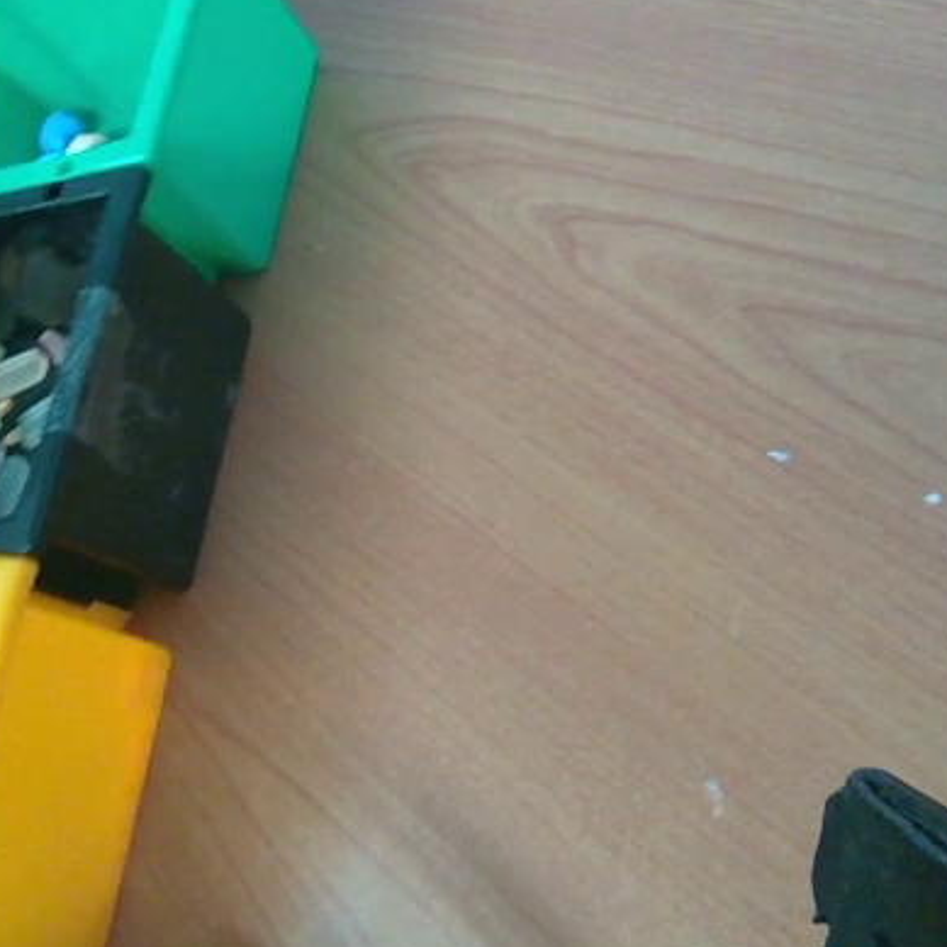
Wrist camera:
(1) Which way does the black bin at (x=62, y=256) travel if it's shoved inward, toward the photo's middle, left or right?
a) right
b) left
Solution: a
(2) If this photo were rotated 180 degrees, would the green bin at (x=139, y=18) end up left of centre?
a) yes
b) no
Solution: b
